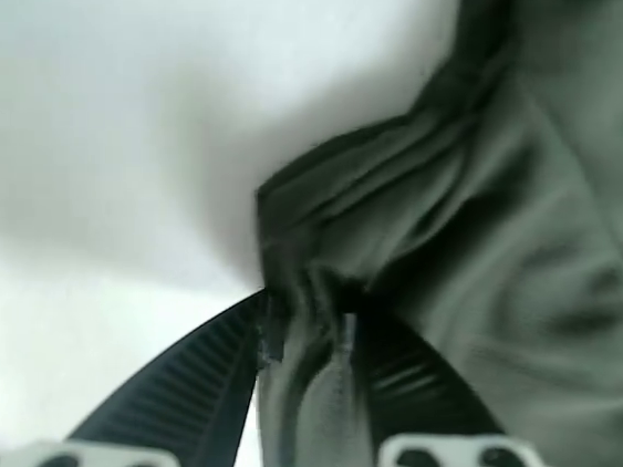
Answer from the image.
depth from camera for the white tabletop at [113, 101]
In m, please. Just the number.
0.089

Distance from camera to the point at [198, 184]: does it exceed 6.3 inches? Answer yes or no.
No.

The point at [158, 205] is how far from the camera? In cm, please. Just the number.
9.9

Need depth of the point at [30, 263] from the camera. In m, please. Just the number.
0.110

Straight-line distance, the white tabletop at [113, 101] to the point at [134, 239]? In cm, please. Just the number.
2.9

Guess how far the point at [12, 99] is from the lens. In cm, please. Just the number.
9.1

